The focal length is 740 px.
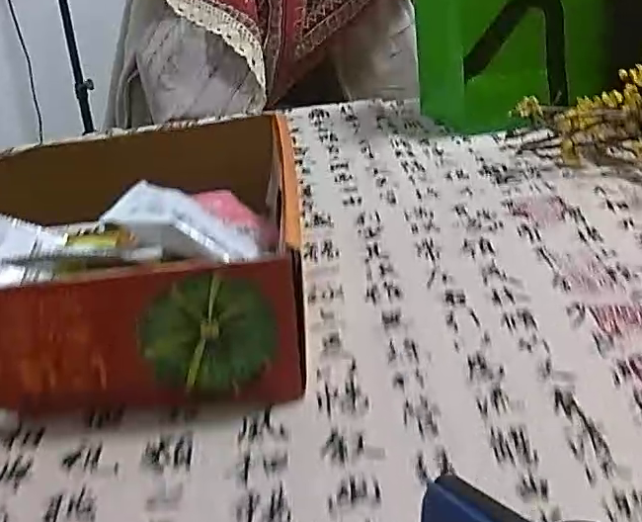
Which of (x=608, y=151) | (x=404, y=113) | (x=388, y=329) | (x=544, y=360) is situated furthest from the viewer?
(x=404, y=113)

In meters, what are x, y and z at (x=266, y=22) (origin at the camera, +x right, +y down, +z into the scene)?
(-0.080, -0.394, 1.169)

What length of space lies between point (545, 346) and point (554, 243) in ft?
0.38

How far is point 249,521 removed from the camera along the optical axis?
0.25 meters

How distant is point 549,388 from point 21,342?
22.9 centimetres

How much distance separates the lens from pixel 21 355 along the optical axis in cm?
29.3

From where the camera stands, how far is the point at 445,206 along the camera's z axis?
50.4 cm

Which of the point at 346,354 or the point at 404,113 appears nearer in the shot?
the point at 346,354

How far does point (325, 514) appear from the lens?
253mm

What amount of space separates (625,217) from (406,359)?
225 mm

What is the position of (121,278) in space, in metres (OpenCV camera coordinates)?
(-0.078, 0.007, 0.280)

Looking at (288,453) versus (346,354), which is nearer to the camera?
(288,453)

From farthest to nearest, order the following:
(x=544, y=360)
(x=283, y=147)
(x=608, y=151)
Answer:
(x=608, y=151) → (x=283, y=147) → (x=544, y=360)

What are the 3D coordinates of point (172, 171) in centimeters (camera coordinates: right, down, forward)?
(-10.1, -6.2, 49.4)

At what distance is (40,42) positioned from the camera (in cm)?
176.8

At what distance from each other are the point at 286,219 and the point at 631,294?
0.654ft

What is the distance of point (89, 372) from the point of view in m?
0.30

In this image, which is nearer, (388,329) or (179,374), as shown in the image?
(179,374)

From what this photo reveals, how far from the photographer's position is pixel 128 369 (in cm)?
30.1

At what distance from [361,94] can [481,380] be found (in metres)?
1.09

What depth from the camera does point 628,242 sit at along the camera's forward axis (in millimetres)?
432

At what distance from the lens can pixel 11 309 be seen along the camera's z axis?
28.2cm

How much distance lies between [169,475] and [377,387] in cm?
10.0
